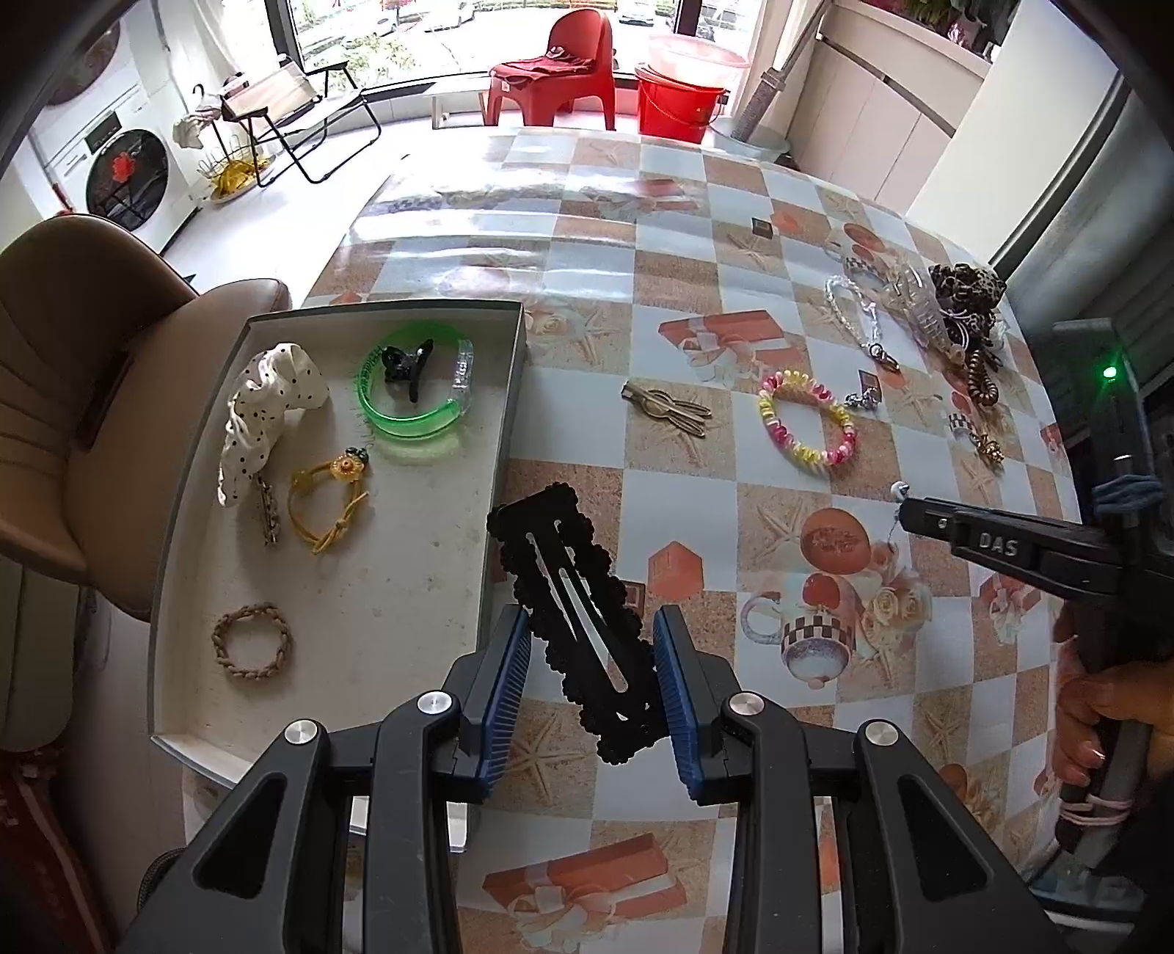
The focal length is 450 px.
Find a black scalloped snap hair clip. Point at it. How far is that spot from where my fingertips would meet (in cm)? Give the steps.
Where the fingertips would meet: at (591, 619), depth: about 13.1 cm
Black scalloped snap hair clip: at (544, 534), depth: about 12.7 cm
Forward = object depth - fingertip depth = 12.7 - 13.1 = -0.4 cm
Right of the fingertips: about -1.3 cm
Down from the fingertips: about -2.5 cm
Distance = sqrt(forward^2 + right^2 + down^2) = sqrt((-0.4)^2 + (-1.3)^2 + (-2.5)^2) = 2.8 cm
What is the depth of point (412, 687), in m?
0.201
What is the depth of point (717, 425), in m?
0.264
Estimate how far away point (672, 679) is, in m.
0.094
